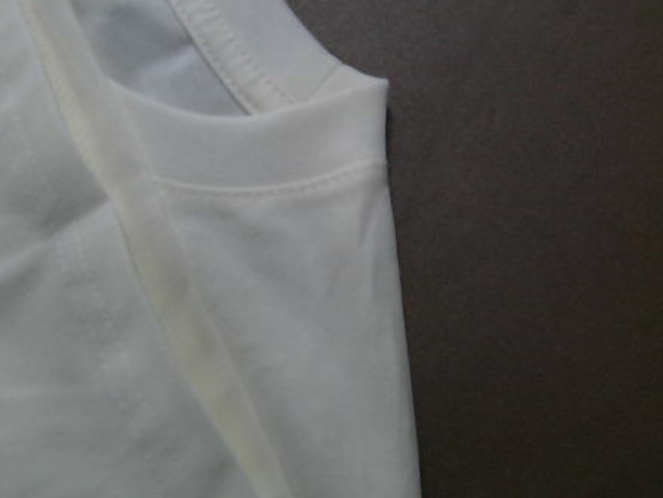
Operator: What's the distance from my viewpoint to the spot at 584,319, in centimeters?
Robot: about 16.6 cm
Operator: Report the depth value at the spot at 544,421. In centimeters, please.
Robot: about 16.1 cm
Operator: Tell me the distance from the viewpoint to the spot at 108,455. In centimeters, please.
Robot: about 16.4 cm
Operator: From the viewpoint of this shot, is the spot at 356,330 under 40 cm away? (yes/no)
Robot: yes
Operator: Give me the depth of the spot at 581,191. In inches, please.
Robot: about 6.8 in
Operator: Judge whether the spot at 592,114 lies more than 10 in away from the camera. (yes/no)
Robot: no
